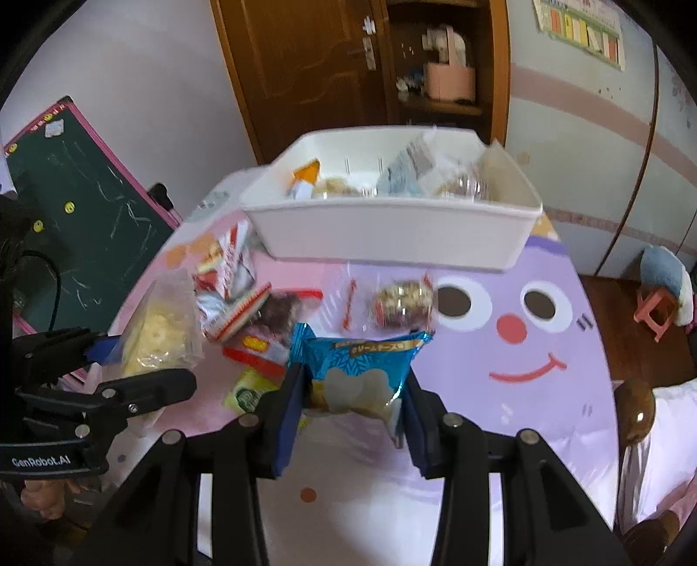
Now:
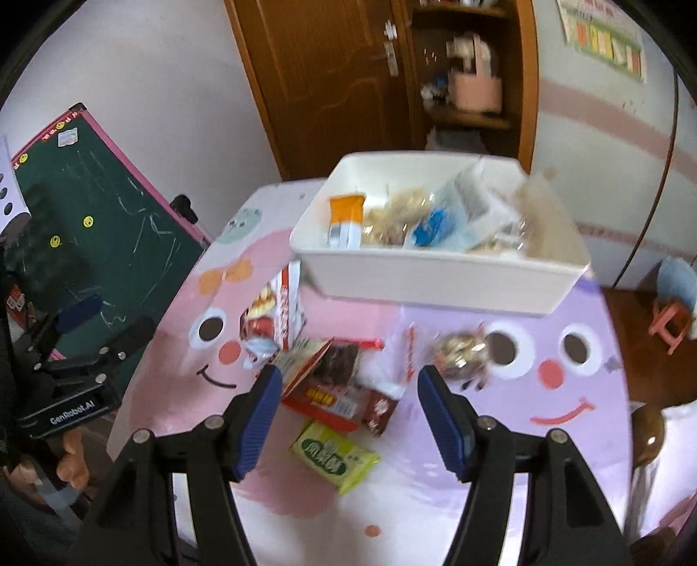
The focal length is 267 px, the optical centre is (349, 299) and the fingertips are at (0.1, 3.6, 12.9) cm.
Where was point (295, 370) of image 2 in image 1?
[231, 315]
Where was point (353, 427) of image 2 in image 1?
[282, 371]
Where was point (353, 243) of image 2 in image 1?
[300, 198]
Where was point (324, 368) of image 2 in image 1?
[264, 318]
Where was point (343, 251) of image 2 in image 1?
[287, 204]
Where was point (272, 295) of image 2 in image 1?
[219, 251]
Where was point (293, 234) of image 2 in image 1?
[246, 195]
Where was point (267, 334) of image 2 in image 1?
[211, 286]
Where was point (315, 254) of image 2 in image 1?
[261, 210]
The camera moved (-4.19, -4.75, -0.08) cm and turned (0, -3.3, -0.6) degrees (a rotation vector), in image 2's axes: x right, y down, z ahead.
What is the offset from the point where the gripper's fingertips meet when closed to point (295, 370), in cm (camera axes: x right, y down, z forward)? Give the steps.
In image 1: (231, 315)
Lens distortion: small
Without the rotation = (231, 315) rotated by (0, 3.3, 0.6) degrees = (249, 313)
Disparity in y = 313 - 370 = -57 px
Pixels from centre = 313 - 299 = 14 px
Depth = (focal length · move down - pixels from centre · move ahead) / disparity = (267 · (-4.75) - 14 · (-0.08)) / (-57) = (-1268.25 - (-1.12)) / (-57) = -1267.13 / (-57) = 22.2 cm
Right of the camera ≈ -4.7 cm
Down from the camera ≈ 6.1 cm
From the fingertips = (right, down, depth) - fingertips = (-4.7, 6.1, 22.2) - (0.1, 3.6, 12.9) = (-4.8, 2.5, 9.3) cm
If I closed now, would that point be between the fingertips? no
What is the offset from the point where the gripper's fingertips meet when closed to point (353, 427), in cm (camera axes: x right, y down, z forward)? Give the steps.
In image 1: (282, 371)
Lens distortion: too large to triangulate
Estimated depth ≈ 19.9 cm
Right of the camera ≈ 0.4 cm
Down from the camera ≈ 10.4 cm
From the fingertips = (right, down, depth) - fingertips = (0.4, 10.4, 19.9) - (0.1, 3.6, 12.9) = (0.3, 6.8, 7.0) cm
If I closed now, would that point be between the fingertips? no
